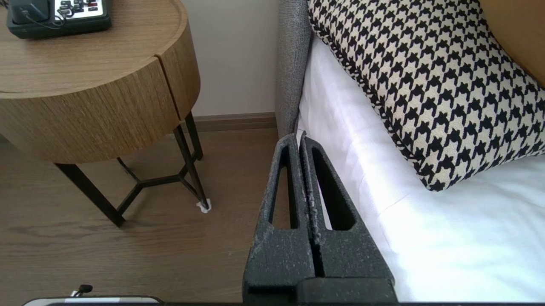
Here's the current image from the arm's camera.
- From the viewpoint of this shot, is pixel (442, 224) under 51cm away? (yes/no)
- yes
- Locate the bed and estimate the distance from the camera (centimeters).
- (447, 246), 22cm
